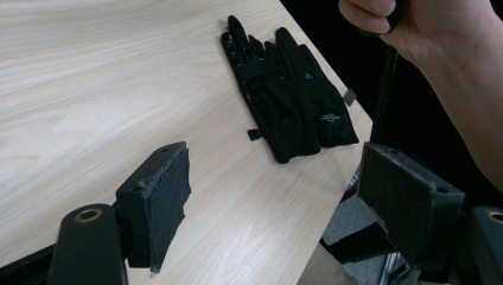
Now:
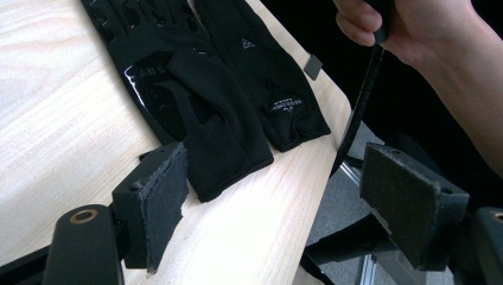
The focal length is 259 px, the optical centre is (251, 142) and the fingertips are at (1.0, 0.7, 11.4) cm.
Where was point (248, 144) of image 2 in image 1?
[306, 136]
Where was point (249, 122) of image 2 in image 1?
[308, 124]
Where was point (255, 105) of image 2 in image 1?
[311, 114]
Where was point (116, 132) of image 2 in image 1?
[236, 116]
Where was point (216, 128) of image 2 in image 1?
[288, 124]
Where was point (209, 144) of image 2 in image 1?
[284, 131]
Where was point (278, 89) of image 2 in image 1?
[325, 107]
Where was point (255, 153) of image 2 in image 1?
[310, 142]
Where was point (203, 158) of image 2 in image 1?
[281, 138]
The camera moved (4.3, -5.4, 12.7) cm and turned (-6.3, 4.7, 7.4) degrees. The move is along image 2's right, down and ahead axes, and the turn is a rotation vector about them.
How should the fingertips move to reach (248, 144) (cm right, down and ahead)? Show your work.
Same point in image 1: (306, 136)
Lens distortion: small
Without the rotation = (306, 136) rotated by (6.3, -4.7, -7.4) degrees = (282, 102)
Disparity in y = 102 - 144 = -42 px
Pixels from centre = 102 - 142 = -40 px
Depth = (focal length * move down - pixels from centre * move ahead) / disparity = (259 * (-5.4) - (-40) * 12.7) / (-42) = (-1398.6 - (-508)) / (-42) = -890.6 / (-42) = 21.2 cm
Right of the camera = (x - centre x) * depth / focal length = (248 - 251) * 21.2 / 259 = -0.2 cm
Down from the camera = (y - centre y) * depth / focal length = (144 - 142) * 21.2 / 259 = 0.2 cm
From the fingertips = (right, down, depth) - fingertips = (-0.2, 0.2, 21.2) - (1.0, 0.7, 11.4) = (-1.2, -0.5, 9.8) cm
Would closing now pinch that exact spot? no
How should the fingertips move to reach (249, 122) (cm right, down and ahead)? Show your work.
Same point in image 1: (308, 124)
Lens distortion: small
Without the rotation = (308, 124) rotated by (6.3, -4.7, -7.4) degrees = (282, 90)
Disparity in x = 282 - 249 = 33 px
Pixels from centre = 282 - 251 = 31 px
Depth = (focal length * move right - pixels from centre * move ahead) / disparity = (259 * 4.3 - 31 * 12.7) / 33 = (1113.7 - 393.7) / 33 = 720 / 33 = 21.8 cm
Right of the camera = (x - centre x) * depth / focal length = (249 - 251) * 21.8 / 259 = -0.2 cm
Down from the camera = (y - centre y) * depth / focal length = (122 - 142) * 21.8 / 259 = -1.7 cm
From the fingertips = (right, down, depth) - fingertips = (-0.2, -1.7, 21.8) - (1.0, 0.7, 11.4) = (-1.2, -2.4, 10.4) cm
Would closing now pinch that exact spot? no
